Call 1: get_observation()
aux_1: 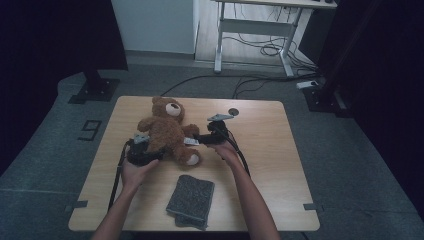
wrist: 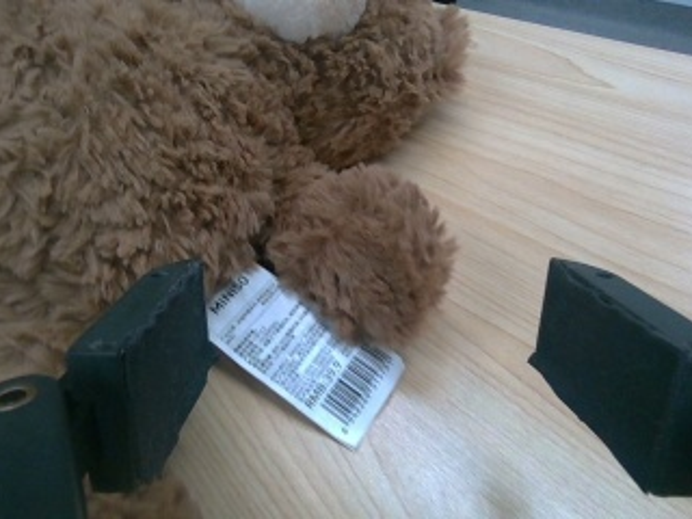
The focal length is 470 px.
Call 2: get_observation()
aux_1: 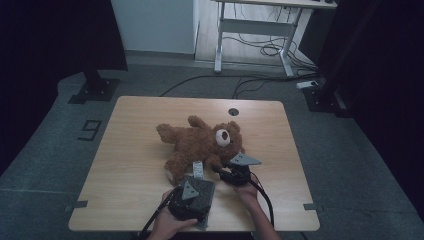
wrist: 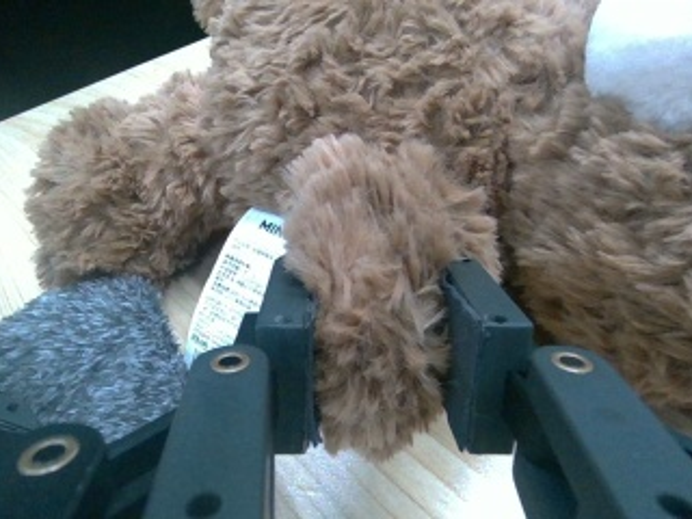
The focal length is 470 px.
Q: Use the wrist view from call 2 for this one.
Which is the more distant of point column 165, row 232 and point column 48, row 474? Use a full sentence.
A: From the camera's viewpoint, the farther of point column 165, row 232 and point column 48, row 474 is point column 165, row 232.
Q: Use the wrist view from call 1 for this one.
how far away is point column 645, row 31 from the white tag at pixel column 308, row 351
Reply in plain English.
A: Straight-line distance, the white tag at pixel column 308, row 351 to point column 645, row 31: 1617 mm.
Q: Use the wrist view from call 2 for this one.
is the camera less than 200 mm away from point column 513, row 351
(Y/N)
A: Y
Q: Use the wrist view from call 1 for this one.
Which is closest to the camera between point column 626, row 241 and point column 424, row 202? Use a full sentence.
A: When point column 626, row 241 and point column 424, row 202 are compared by distance to the camera, the closer is point column 424, row 202.
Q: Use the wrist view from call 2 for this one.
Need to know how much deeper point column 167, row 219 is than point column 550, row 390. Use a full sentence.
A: Point column 167, row 219 is more remote from the camera than point column 550, row 390 by 127 mm.
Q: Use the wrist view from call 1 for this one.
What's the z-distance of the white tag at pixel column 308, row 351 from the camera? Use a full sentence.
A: The camera depth at the white tag at pixel column 308, row 351 is 166 mm.
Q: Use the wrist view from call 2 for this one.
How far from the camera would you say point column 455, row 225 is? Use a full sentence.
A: Point column 455, row 225 lies at roughly 96 mm from the camera.
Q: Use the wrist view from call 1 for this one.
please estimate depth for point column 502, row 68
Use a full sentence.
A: In camera coordinates, point column 502, row 68 has a depth of 278 mm.
